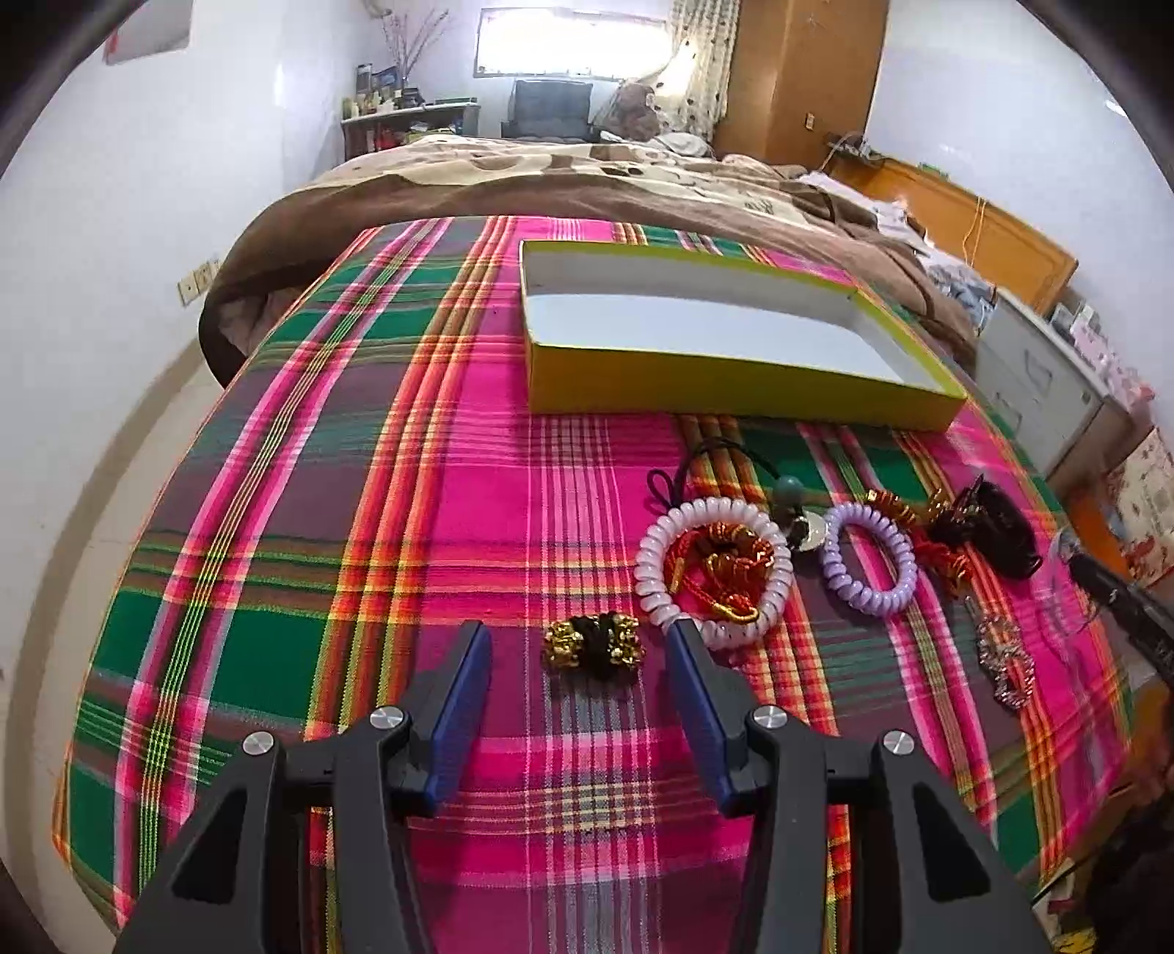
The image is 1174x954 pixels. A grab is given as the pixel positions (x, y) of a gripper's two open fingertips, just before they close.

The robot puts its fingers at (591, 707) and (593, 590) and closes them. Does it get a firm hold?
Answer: Yes

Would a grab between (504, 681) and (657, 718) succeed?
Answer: No

